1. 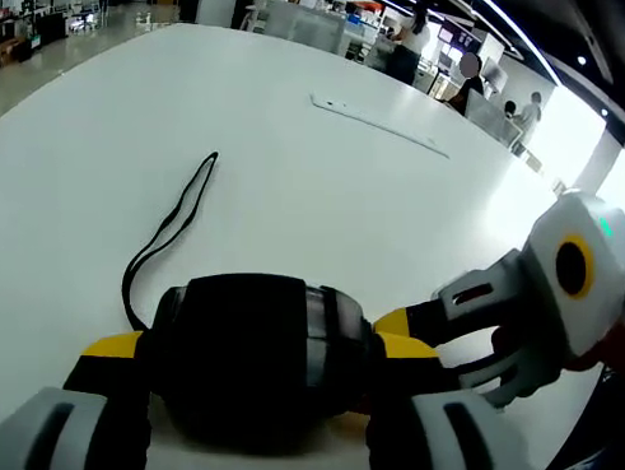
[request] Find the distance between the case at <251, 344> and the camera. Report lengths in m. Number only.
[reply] 0.067
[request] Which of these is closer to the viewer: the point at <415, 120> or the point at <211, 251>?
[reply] point at <211, 251>
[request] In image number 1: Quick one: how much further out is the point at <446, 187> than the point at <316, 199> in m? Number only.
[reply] 0.132
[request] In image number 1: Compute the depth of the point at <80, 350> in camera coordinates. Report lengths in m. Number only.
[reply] 0.096
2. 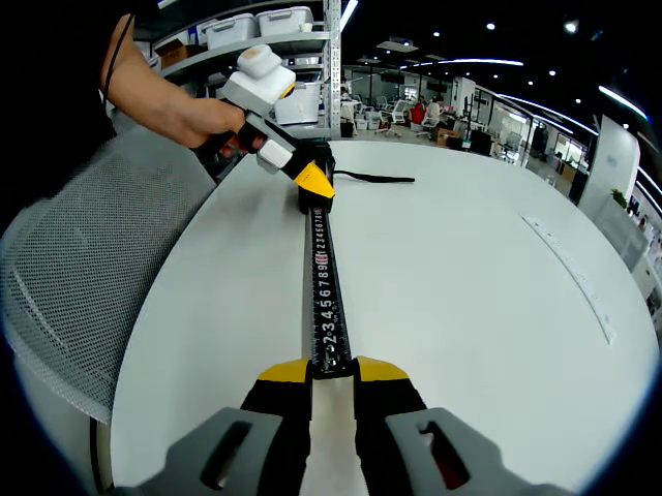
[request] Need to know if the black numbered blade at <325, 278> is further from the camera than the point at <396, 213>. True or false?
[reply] False
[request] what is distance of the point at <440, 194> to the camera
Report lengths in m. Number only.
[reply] 0.335
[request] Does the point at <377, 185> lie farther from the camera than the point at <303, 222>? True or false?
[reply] True
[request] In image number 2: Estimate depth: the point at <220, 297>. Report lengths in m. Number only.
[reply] 0.180
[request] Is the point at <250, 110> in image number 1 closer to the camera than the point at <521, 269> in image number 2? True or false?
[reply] False
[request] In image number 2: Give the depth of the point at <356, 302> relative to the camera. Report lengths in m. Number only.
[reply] 0.178
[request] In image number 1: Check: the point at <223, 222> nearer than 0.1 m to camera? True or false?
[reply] False
